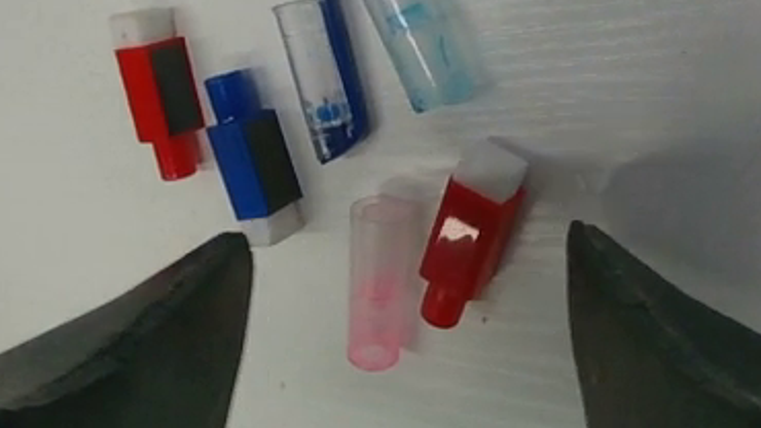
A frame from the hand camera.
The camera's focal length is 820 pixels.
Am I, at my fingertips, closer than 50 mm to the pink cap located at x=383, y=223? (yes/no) Yes
